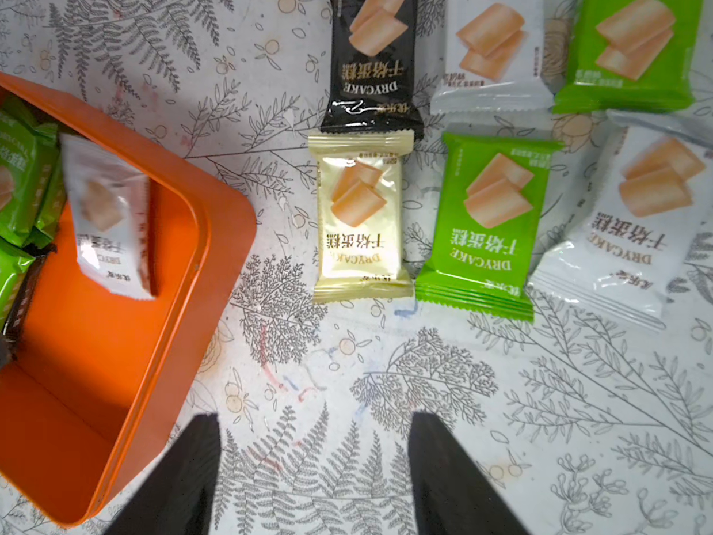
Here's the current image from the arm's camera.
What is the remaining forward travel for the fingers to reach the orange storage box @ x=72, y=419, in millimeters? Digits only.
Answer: 114
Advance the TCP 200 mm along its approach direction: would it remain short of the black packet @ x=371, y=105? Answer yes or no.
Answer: No.
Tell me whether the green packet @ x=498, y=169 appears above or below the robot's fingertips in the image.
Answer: Above.
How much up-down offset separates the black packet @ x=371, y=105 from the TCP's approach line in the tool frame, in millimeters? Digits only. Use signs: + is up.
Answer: 46
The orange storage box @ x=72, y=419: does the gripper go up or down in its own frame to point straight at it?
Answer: down
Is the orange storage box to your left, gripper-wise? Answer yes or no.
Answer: Yes.
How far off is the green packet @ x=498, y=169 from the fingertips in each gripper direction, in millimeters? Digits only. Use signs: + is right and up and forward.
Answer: [85, 24, 110]
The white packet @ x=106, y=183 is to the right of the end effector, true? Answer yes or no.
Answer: No.
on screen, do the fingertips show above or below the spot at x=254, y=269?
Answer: Below.
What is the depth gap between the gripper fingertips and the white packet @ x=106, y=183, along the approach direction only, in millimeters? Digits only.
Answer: 152
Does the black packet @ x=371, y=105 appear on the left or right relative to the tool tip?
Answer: right
